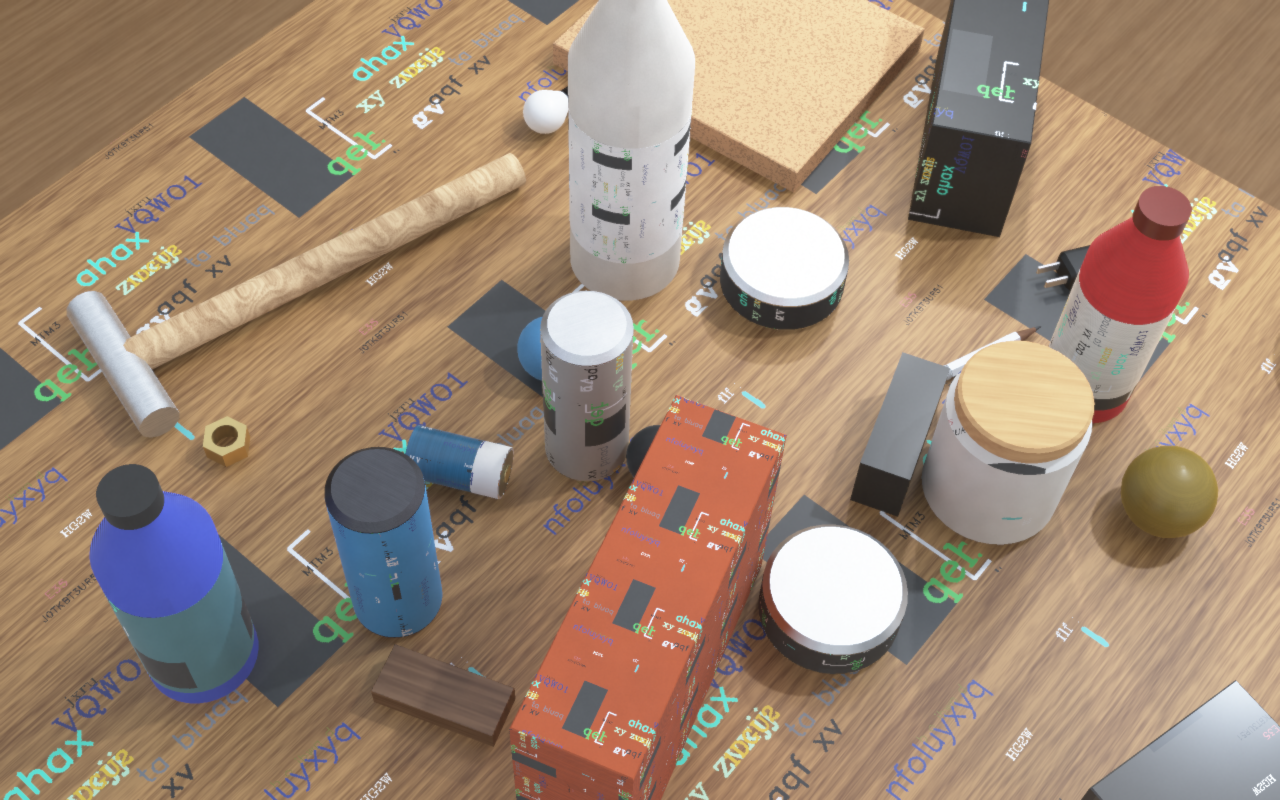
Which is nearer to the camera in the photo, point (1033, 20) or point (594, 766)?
point (594, 766)

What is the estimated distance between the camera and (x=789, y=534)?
98.9cm

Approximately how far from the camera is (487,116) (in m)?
1.18

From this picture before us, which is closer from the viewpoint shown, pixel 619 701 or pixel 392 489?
pixel 619 701

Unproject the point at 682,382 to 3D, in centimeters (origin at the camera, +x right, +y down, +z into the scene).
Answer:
(2.8, -1.1, 105.1)

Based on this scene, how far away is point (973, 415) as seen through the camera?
0.91 metres

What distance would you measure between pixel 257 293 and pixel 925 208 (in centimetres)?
46.0

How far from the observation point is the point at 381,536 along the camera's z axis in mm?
838

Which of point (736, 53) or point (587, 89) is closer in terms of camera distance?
point (587, 89)

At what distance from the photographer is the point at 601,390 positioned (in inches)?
36.24

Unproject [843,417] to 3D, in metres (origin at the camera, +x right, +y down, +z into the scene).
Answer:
(0.132, 0.011, 1.039)

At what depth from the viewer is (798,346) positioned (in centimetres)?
107.0

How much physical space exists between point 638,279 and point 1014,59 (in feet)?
0.98

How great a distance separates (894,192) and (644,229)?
22.0cm

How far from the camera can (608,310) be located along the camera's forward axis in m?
0.91

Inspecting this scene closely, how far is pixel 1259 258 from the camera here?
1.12 m

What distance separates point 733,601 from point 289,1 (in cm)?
193.3
